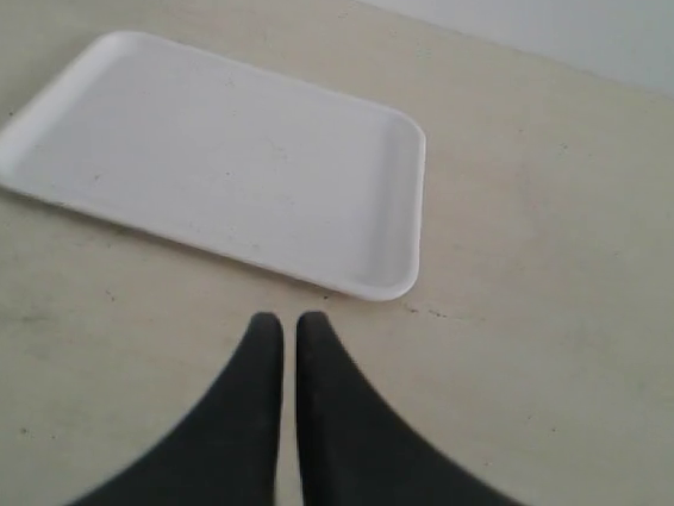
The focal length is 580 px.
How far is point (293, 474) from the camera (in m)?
0.256
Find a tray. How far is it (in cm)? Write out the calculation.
Position in the image: (182, 143)
Opposite edges: (35, 99), (420, 216)
Size in the image = √((420 − 35)² + (216 − 99)²) = 402 px
True size ≈ 26.6 cm
Distance from the camera = focal length × true size / size in the image = 580 × 26.6 / 402 = 38.4 cm
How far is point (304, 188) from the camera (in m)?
0.389
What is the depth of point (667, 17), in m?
0.560
